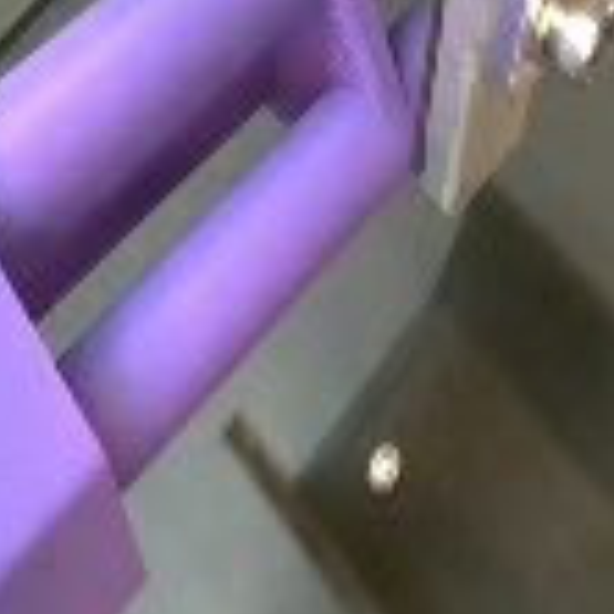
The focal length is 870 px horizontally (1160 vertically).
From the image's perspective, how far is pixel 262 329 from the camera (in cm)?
12.6

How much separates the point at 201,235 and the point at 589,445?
194 millimetres

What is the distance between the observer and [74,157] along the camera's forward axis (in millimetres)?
104

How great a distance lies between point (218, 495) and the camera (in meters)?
0.316

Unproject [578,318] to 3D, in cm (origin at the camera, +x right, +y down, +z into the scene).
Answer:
(8.5, 0.2, 27.2)

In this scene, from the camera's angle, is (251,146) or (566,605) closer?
(566,605)

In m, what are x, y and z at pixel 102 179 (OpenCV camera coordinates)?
(-0.026, -0.012, 0.108)

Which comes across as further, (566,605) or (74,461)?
(566,605)

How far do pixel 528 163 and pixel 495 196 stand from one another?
0.049 m

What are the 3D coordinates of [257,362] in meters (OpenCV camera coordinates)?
(-0.019, 0.015, 0.326)

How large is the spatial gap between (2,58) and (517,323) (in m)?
0.249

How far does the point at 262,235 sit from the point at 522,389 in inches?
7.48

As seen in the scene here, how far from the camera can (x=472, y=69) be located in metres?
0.118

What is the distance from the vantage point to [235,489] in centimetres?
31.5

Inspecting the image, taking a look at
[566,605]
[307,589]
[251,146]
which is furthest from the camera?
[251,146]

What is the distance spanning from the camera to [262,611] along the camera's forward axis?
302 mm

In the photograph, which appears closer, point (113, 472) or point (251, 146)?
point (113, 472)

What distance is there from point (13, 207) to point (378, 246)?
0.775 ft

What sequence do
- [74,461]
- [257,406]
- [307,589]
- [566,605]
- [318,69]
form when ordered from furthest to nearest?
[257,406] → [307,589] → [566,605] → [318,69] → [74,461]

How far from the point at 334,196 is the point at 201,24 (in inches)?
1.14

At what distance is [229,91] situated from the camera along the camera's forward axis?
5.34 inches

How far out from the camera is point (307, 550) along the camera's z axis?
0.802 feet

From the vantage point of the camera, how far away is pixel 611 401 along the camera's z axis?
27.1 cm
